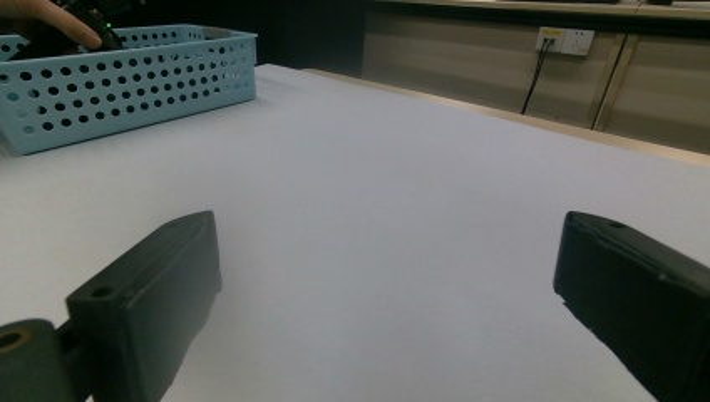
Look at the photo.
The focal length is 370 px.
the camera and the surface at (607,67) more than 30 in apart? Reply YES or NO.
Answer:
YES
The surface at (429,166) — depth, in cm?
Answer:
33.4 cm
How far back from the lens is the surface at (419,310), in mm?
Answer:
192 mm
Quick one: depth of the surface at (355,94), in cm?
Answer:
53.1 cm
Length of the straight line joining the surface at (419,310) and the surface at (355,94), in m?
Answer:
0.401 m
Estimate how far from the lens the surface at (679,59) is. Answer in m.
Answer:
1.119 m
